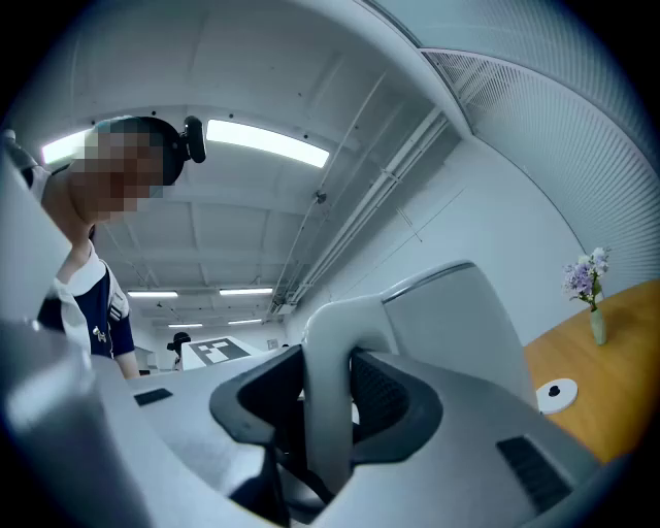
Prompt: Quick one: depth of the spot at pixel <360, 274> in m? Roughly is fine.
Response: I'd estimate 2.6 metres.

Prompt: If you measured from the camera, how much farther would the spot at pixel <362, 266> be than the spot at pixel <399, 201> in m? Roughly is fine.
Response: Roughly 0.6 metres.

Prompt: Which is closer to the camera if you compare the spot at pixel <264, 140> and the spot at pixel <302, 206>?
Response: Looks like the spot at pixel <264, 140>.

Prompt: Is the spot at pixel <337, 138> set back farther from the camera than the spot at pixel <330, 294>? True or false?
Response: false

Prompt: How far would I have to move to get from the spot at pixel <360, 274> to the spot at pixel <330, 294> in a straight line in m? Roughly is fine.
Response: About 1.0 metres, straight-line.

